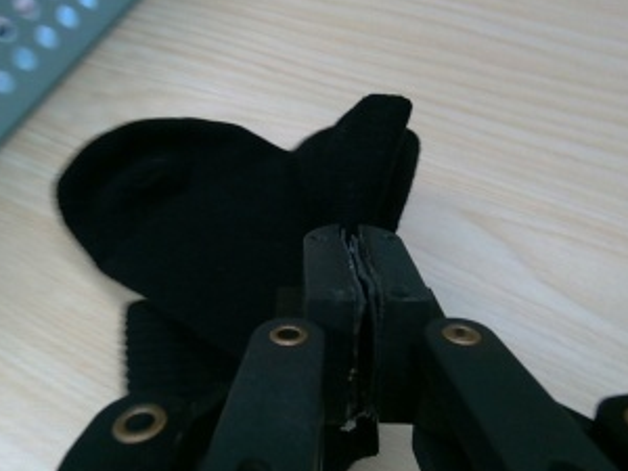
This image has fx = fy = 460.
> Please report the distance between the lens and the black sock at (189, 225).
Close to 0.175 meters.
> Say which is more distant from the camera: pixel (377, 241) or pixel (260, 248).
It's pixel (260, 248).
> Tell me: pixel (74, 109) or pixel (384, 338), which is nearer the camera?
It's pixel (384, 338).
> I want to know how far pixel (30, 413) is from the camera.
That's 0.153 meters.
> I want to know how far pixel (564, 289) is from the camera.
About 0.164 meters from the camera.
